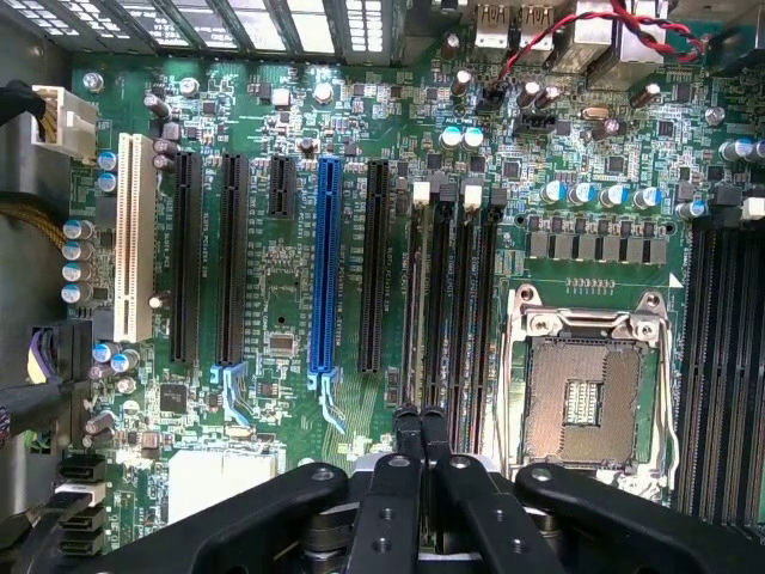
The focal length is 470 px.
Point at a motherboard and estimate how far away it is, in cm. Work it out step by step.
Pixel: (330, 245)
Endpoints: (70, 301), (685, 287)
Apparent size = √((685 − 70)² + (301 − 287)²) = 615 px
Real size ≈ 26.7 cm
Depth = focal length × real size ÷ apparent size = 470 × 26.7 ÷ 615 = 20.4 cm
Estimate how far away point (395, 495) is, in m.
0.09
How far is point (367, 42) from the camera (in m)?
0.18
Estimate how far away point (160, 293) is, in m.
0.20
